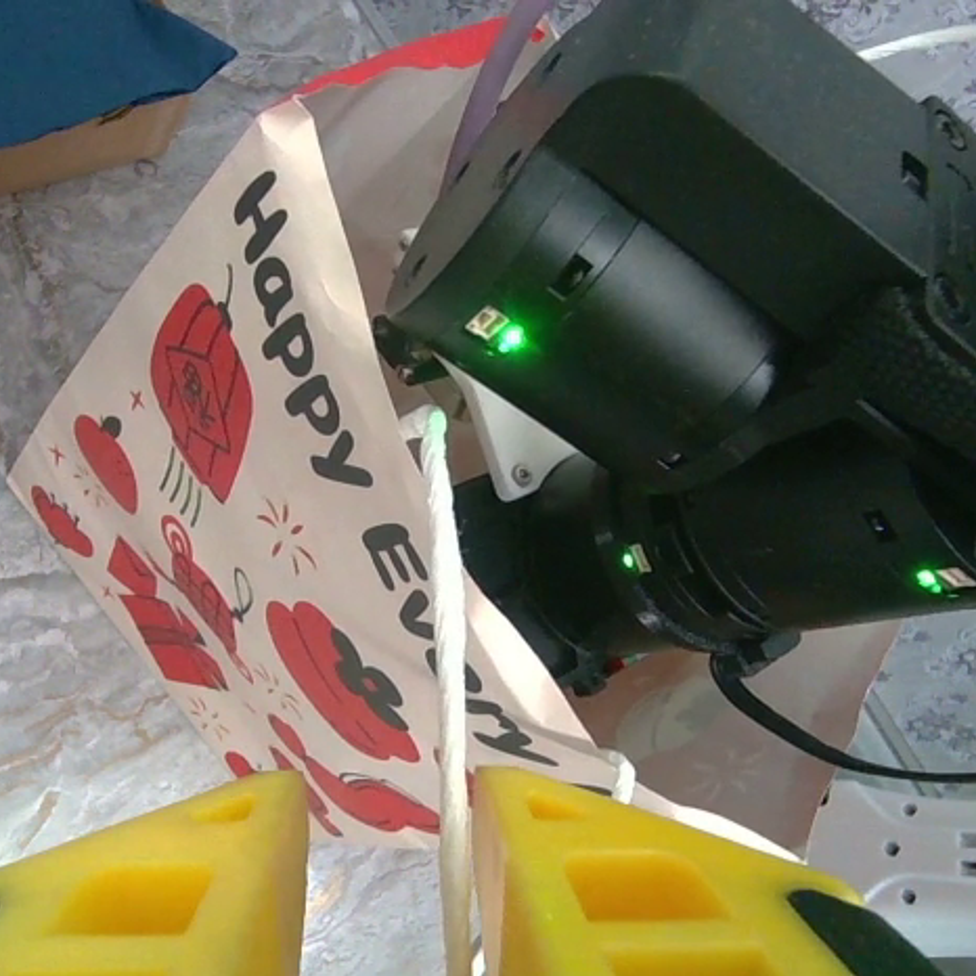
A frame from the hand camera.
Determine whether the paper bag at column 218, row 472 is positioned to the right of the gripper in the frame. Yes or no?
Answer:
no
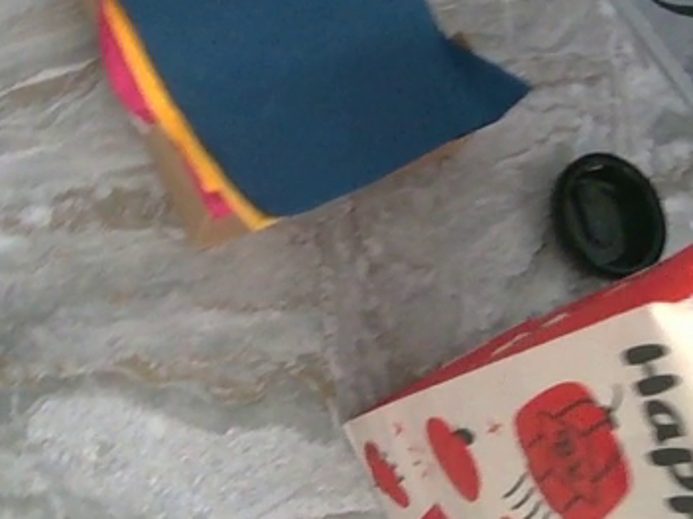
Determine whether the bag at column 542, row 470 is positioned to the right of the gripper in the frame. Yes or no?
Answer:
yes
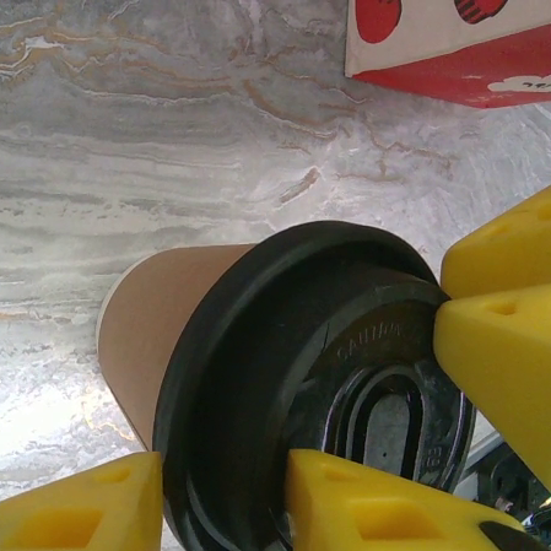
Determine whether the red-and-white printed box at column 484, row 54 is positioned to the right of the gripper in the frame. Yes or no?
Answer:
yes
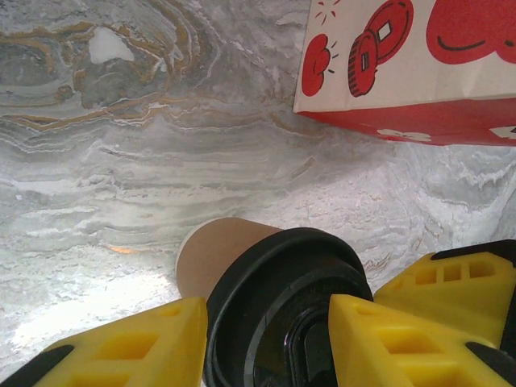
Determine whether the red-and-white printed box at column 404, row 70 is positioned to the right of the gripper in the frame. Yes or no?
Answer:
yes
